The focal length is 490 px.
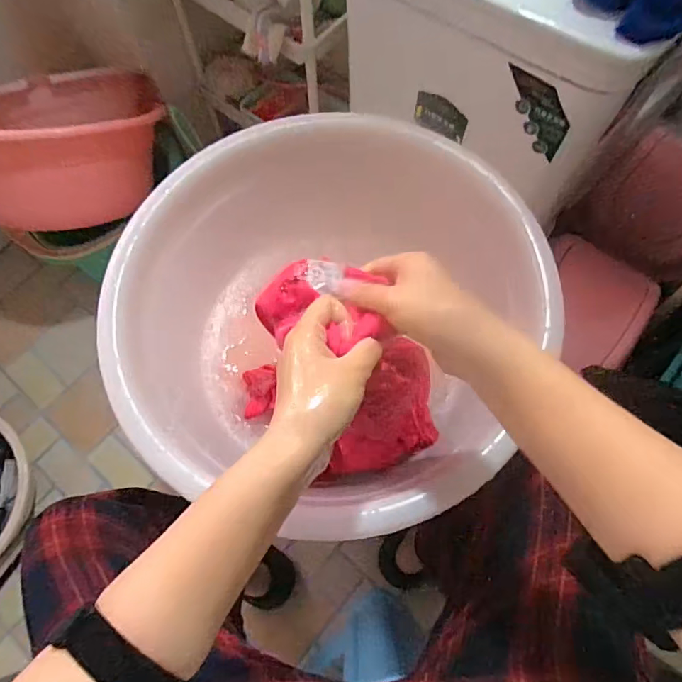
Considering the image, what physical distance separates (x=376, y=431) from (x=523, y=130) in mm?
390

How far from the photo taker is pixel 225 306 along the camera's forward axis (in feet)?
2.197

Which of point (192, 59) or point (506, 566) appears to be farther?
point (192, 59)

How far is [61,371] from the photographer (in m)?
1.160

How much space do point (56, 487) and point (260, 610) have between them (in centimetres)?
53.0

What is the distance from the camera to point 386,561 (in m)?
0.977

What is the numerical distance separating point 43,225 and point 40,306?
0.874 feet

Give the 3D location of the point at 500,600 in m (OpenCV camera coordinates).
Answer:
(0.149, 0.243, 0.455)

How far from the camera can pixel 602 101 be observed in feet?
1.645

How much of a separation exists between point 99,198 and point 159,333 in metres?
0.731

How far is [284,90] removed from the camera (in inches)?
40.96

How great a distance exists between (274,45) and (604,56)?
0.476 meters

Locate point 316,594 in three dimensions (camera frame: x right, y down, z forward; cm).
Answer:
(-4.9, 50.7, 97.4)

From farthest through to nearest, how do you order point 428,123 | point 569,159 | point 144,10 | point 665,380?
point 144,10 → point 665,380 → point 428,123 → point 569,159

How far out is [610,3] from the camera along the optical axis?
0.457 meters

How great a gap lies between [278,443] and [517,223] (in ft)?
1.207

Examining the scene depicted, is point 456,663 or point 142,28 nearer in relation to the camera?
point 456,663

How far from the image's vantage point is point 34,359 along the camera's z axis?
115.6 centimetres

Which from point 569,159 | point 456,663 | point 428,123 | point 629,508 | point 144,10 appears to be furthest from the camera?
point 144,10

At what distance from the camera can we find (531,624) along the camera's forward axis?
430 millimetres

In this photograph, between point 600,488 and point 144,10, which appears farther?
point 144,10

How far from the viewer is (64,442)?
111.5cm

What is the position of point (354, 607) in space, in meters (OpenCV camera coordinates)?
(0.027, 0.513, 0.935)
